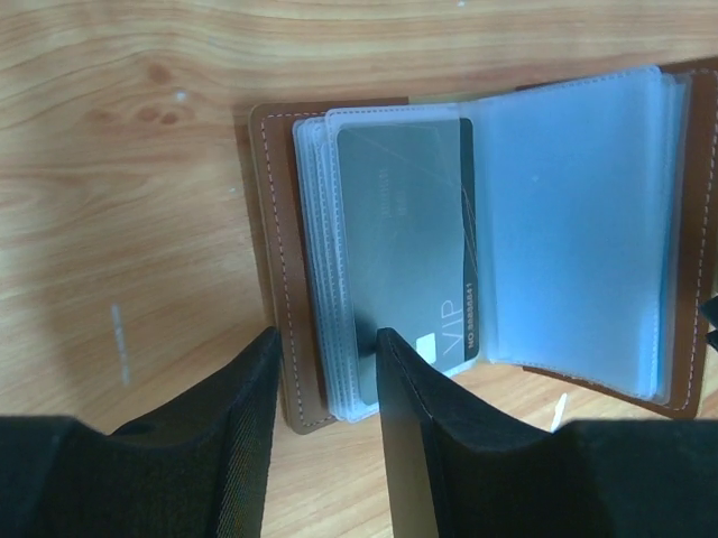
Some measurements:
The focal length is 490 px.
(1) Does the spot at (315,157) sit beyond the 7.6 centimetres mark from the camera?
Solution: Yep
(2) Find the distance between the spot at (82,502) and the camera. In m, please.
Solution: Roughly 0.033 metres from the viewpoint.
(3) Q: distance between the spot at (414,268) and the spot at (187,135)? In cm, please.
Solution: ~7.8 centimetres
